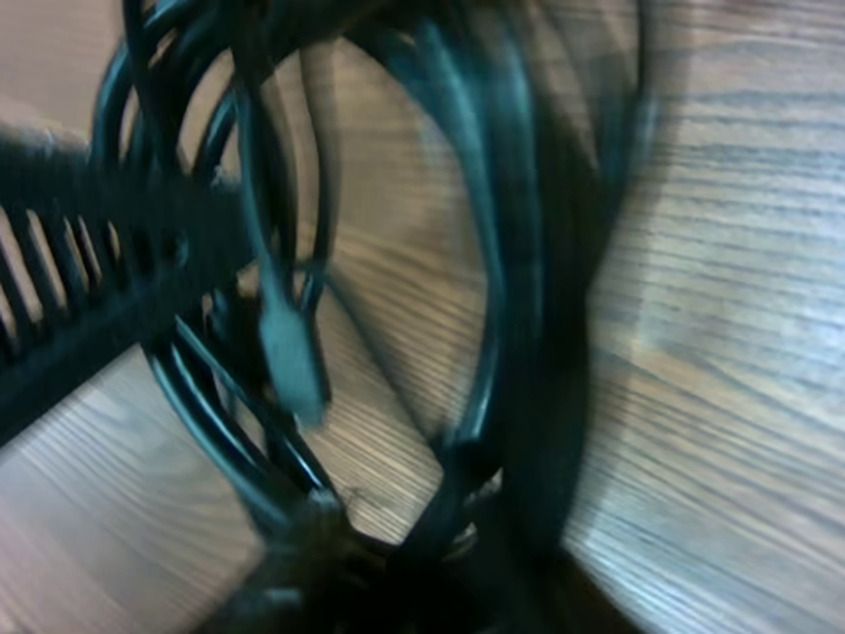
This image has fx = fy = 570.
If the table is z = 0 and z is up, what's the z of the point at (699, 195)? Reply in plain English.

It's 0.0 centimetres up.

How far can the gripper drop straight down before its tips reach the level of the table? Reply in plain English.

I'd estimate 15.8 centimetres.

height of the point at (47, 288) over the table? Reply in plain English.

Its height is 18.8 centimetres.

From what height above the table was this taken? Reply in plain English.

It's 24.3 centimetres up.

